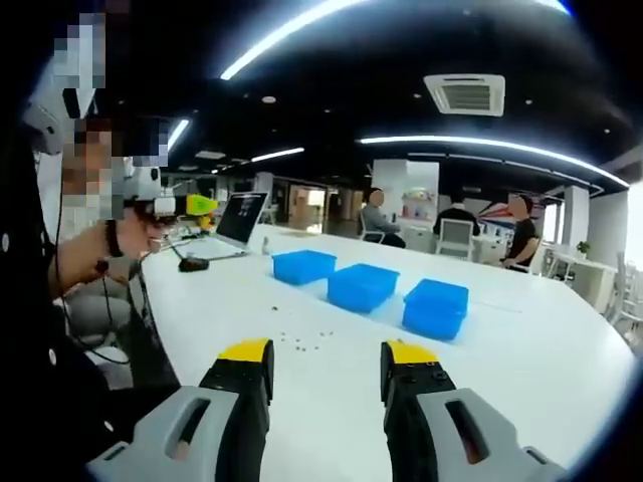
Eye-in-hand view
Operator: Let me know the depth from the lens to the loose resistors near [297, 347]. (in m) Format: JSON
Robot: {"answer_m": 0.282}
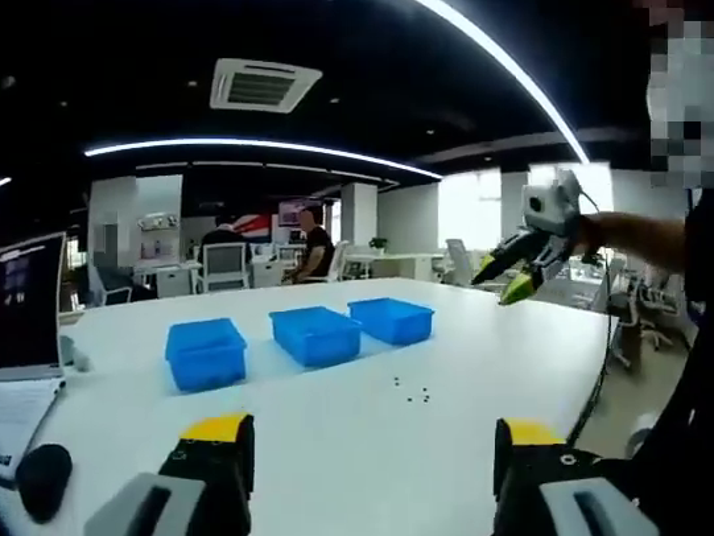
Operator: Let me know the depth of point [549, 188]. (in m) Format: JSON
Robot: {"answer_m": 0.269}
